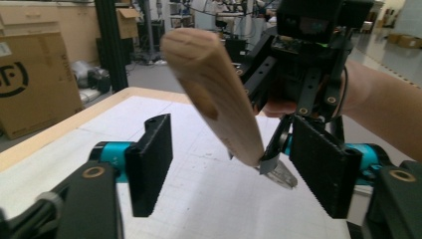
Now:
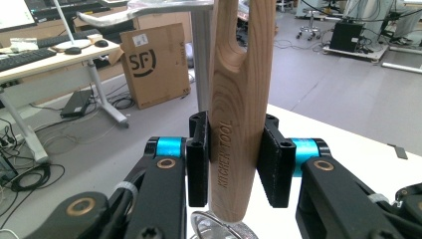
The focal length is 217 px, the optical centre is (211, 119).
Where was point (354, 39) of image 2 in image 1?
[242, 52]
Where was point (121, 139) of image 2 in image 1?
out of view
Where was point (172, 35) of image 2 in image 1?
[48, 46]
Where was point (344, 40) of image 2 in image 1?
[235, 53]
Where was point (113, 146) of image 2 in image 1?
out of view
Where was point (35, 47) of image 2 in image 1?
out of view
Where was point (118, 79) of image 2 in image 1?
out of view
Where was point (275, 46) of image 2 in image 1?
hidden
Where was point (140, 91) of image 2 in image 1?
[8, 115]
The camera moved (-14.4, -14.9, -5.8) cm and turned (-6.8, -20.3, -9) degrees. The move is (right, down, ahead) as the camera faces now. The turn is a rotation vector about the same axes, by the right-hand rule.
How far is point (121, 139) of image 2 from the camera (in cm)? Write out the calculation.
Match in image 1: out of view, so can't triangulate
Depth by eye ≈ 161.8 cm
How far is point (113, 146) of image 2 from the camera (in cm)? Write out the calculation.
Match in image 1: out of view, so can't triangulate
Depth by eye ≈ 155.2 cm
